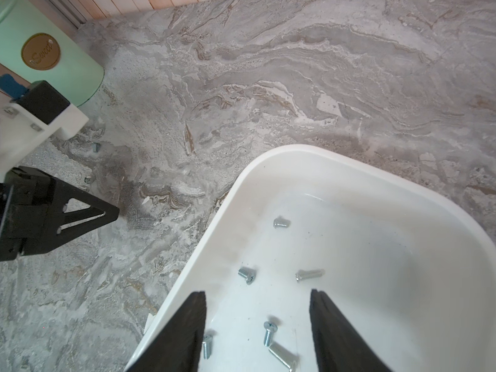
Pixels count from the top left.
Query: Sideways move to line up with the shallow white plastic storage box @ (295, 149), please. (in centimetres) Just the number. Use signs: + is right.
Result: 2.7
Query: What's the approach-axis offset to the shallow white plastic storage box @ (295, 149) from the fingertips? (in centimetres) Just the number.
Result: 9.5
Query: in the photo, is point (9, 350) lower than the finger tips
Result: yes
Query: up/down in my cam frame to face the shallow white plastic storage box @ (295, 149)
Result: up
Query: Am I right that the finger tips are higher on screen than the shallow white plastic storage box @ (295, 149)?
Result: no
